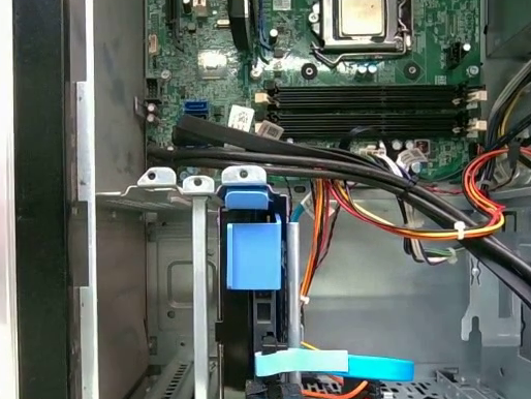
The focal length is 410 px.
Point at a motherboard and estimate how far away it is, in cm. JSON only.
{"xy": [316, 61], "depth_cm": 29.8}
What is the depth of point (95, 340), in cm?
15.3
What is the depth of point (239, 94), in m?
0.30
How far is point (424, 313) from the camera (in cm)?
31.5
